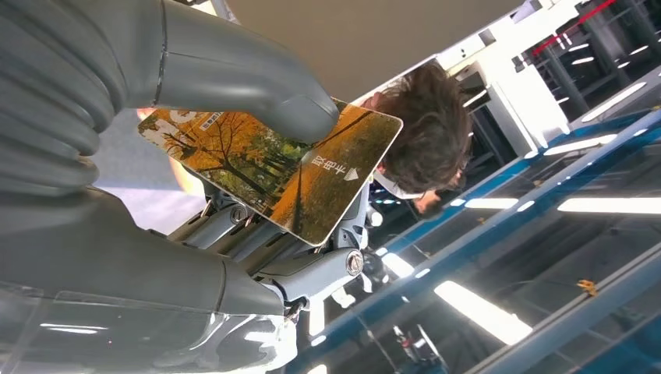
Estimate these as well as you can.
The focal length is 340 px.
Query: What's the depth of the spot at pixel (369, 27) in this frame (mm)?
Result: 309mm, roughly.
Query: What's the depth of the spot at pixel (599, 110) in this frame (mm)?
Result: 4907mm, roughly.
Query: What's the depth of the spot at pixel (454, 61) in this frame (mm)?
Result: 2965mm, roughly.
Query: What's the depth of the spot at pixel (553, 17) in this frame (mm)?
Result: 4373mm, roughly.
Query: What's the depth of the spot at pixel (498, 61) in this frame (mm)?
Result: 3168mm, roughly.
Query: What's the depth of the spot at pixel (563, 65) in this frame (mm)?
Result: 4891mm, roughly.
